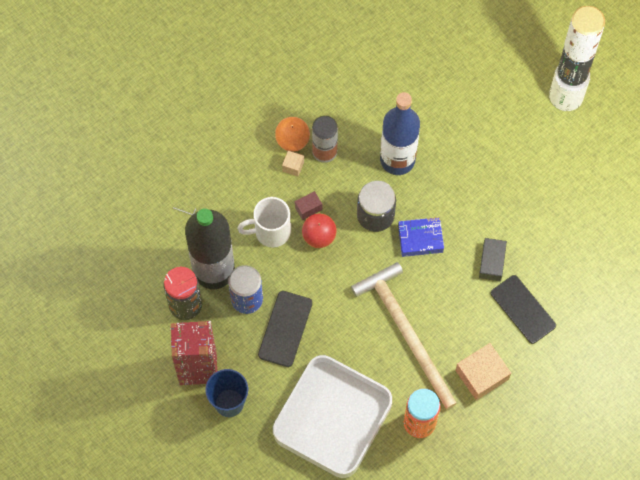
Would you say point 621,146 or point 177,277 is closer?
point 177,277

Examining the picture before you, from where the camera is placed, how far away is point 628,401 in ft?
11.75

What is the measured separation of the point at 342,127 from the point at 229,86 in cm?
26.4

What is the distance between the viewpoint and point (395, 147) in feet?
11.87

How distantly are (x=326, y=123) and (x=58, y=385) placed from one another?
76.9cm

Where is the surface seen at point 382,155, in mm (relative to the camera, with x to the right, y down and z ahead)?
(132, -178, 3711)

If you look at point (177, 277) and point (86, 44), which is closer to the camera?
point (177, 277)

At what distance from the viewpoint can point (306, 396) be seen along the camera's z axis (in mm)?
3582

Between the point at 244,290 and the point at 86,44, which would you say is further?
the point at 86,44

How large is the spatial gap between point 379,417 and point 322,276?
324mm

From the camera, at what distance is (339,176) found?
3.75 m

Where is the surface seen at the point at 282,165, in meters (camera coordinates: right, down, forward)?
(-0.079, -0.157, 3.725)

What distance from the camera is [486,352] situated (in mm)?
3565

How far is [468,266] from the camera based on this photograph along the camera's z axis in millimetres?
3683

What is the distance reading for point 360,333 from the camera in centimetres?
363.2

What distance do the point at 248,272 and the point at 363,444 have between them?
416 millimetres

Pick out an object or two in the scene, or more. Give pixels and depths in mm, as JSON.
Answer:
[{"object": "can", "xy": [324, 139], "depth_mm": 3645}, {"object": "box", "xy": [420, 237], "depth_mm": 3675}]

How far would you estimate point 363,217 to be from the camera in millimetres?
3654
